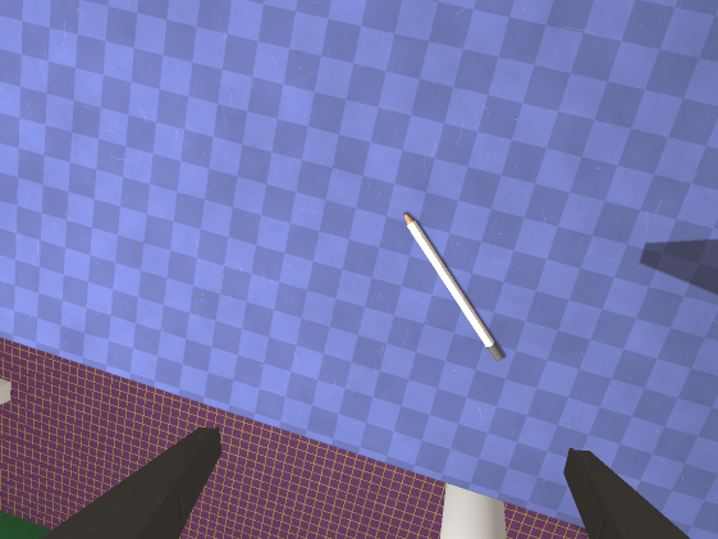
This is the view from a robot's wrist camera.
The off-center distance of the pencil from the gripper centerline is 4.1 centimetres right.
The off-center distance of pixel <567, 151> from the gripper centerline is 12.1 centimetres right.
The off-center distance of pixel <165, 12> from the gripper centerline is 19.5 centimetres left.
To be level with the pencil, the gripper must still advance 25.9 centimetres.
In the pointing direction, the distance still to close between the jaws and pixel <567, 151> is 27.4 centimetres.
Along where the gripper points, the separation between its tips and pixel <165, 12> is 33.5 centimetres.
